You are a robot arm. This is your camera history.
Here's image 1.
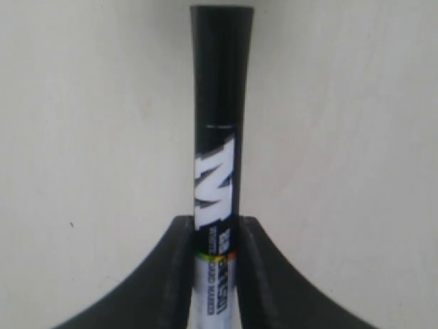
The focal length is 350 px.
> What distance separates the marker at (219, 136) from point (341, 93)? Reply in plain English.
The distance is about 0.072 m.
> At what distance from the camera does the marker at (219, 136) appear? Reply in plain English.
Estimated at 0.086 m.
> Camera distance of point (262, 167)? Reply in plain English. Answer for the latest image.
Looks like 0.151 m.
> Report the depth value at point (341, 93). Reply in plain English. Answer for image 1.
Somewhere near 0.136 m.
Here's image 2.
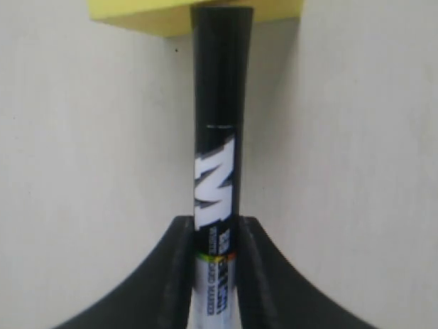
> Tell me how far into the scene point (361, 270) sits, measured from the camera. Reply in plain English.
About 0.160 m from the camera.
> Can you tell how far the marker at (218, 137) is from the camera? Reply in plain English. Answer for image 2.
Maybe 0.088 m.
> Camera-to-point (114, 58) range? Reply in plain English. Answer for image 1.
It's about 0.147 m away.
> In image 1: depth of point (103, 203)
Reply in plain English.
Its depth is about 0.171 m.
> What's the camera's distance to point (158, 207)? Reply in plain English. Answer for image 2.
Close to 0.173 m.
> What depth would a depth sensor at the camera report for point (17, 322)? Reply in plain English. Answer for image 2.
I'd say 0.213 m.
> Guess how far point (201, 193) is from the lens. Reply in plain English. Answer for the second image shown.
It's about 0.095 m away.
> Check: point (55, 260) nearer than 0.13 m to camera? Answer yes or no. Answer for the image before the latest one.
No.
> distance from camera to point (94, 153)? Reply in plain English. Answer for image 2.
Approximately 0.173 m.
